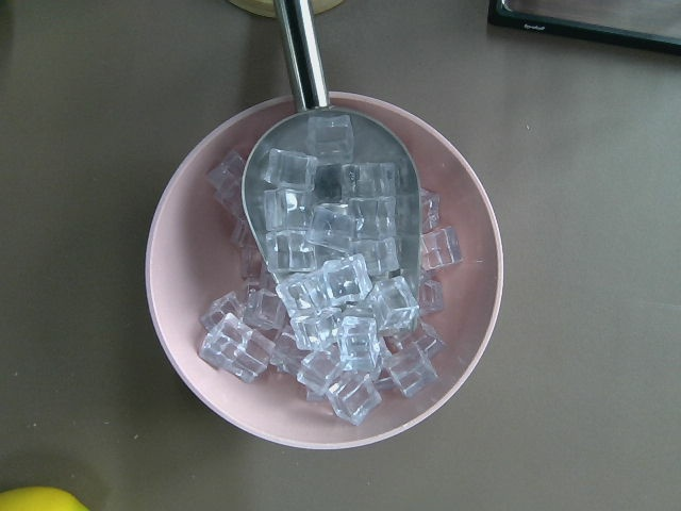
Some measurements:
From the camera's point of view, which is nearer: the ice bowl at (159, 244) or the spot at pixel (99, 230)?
ice bowl at (159, 244)
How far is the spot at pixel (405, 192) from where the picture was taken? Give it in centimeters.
28.4
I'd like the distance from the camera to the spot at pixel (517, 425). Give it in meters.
0.384
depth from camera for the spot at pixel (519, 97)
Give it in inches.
14.9
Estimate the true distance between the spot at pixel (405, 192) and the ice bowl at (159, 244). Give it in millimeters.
142
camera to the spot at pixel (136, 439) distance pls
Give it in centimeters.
36.5
